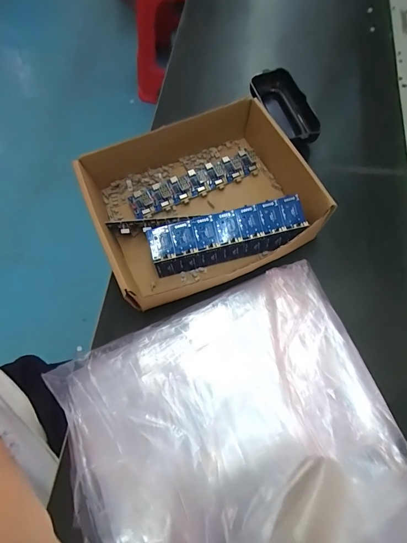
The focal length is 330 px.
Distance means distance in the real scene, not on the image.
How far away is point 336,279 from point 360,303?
3.1cm

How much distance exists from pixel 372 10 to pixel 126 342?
579 mm

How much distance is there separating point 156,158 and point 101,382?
0.234m

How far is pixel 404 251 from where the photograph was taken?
0.330m

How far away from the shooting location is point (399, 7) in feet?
1.593

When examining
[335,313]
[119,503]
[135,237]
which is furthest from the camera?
[135,237]

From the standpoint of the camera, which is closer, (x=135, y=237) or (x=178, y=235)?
(x=178, y=235)

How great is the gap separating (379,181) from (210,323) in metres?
0.251

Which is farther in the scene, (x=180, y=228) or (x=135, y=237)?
(x=135, y=237)

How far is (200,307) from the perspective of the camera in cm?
30.3

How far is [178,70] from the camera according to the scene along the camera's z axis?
51.2 centimetres

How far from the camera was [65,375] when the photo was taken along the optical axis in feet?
0.948

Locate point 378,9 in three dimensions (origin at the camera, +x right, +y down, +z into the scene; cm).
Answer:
(25.6, -38.4, 47.8)

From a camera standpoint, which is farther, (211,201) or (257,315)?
(211,201)

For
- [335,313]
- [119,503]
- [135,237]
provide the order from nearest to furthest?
[119,503] < [335,313] < [135,237]

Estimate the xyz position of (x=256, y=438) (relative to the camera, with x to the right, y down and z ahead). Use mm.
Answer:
(45, 142, 278)

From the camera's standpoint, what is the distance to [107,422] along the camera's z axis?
0.263 meters

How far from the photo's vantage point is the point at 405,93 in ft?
1.379

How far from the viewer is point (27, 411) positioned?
375 millimetres

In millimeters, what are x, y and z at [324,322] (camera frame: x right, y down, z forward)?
(106, 45, 286)

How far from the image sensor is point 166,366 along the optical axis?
285 mm

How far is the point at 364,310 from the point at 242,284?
115mm

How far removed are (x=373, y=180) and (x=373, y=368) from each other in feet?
0.682
